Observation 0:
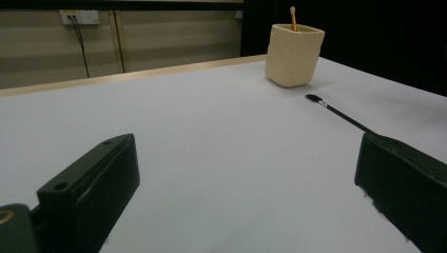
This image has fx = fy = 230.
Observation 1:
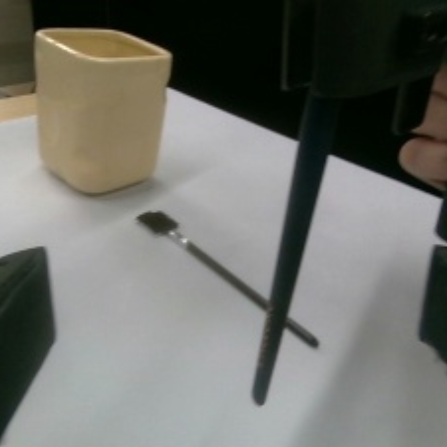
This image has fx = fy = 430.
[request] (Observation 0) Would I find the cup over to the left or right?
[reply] right
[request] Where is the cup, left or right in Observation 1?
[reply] left
